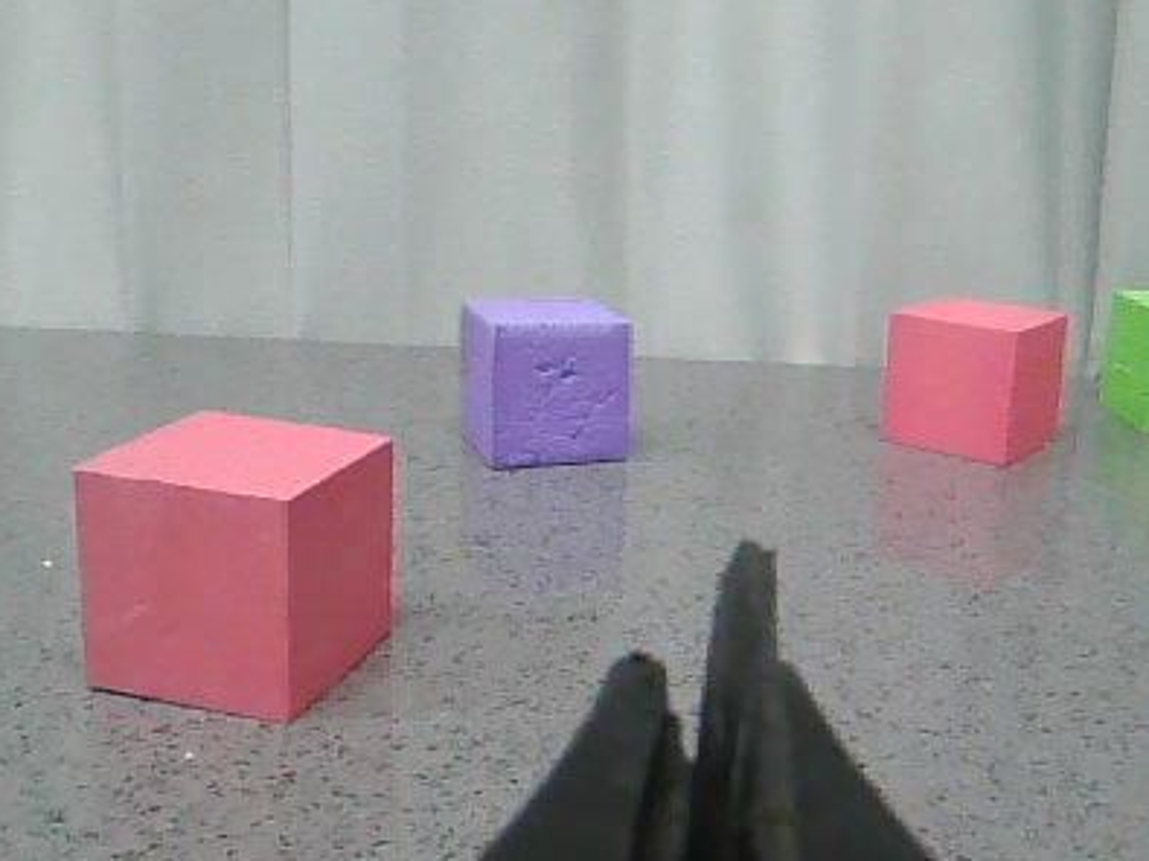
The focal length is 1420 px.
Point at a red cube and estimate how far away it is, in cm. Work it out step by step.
Location: (234, 536)
Edges: (79, 567), (391, 567)
Size in pixels = 391 - 79 = 312 px
Actual size ≈ 8.0 cm
Depth = focal length * actual size / size in pixels = 1420 * 8.0 / 312 = 36.4 cm
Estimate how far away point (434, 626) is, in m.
0.427
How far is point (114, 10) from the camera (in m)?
0.737
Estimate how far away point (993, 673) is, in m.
0.416
